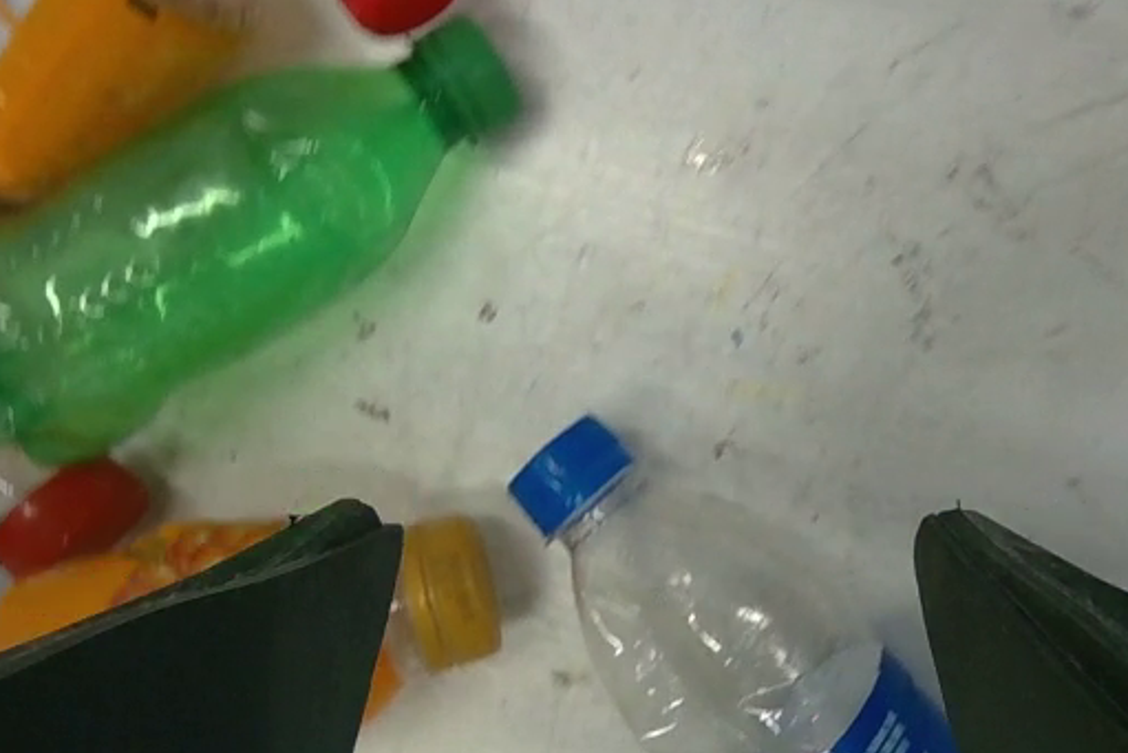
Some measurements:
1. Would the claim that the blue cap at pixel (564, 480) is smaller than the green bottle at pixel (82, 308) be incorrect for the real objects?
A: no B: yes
A
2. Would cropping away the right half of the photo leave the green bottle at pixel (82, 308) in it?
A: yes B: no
A
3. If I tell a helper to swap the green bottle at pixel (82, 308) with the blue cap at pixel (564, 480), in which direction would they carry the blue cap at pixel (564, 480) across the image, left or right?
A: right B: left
B
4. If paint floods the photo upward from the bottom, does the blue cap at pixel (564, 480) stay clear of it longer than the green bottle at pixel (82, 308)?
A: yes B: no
B
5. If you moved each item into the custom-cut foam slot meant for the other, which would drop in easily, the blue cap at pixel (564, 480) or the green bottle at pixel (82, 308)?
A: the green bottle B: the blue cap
B
